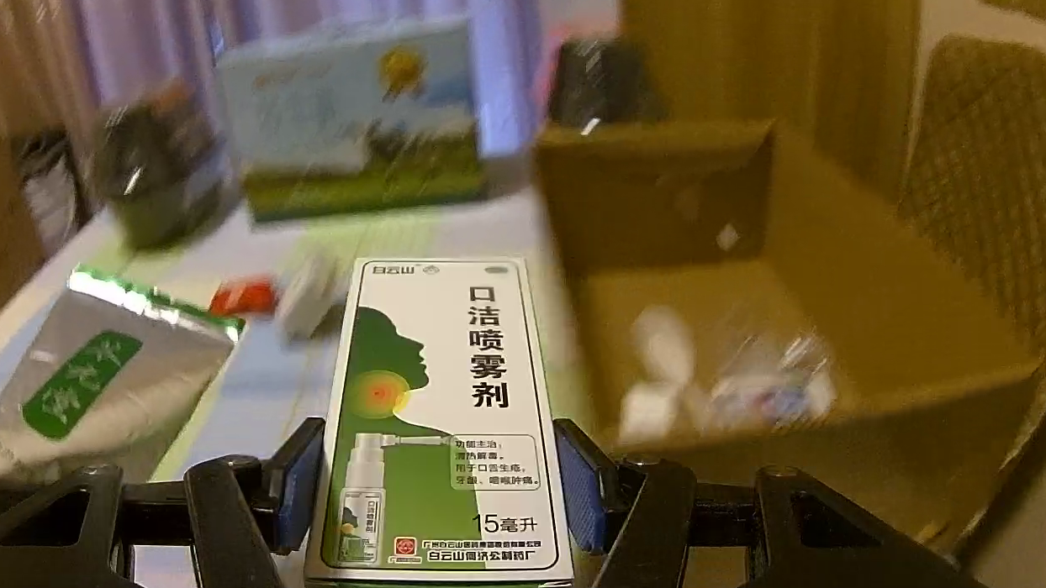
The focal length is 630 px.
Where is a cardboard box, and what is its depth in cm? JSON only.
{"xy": [441, 475], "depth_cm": 12.1}
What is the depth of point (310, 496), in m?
0.115
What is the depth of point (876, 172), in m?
0.824
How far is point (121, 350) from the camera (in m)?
0.207
